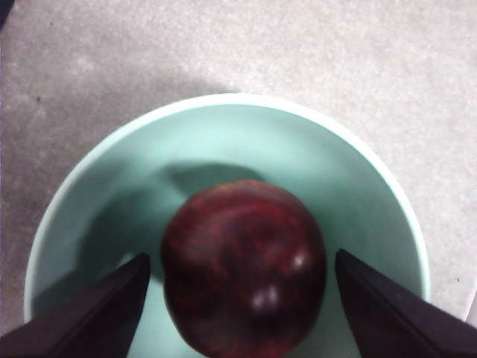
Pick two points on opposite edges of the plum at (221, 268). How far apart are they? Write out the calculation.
Physical size ~ 5.2 cm
Edge pixels: (162, 268), (326, 268)
Size in the image = 326 - 162 = 164 px
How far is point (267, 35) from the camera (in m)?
0.163
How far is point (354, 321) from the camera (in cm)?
10.6
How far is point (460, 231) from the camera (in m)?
0.169
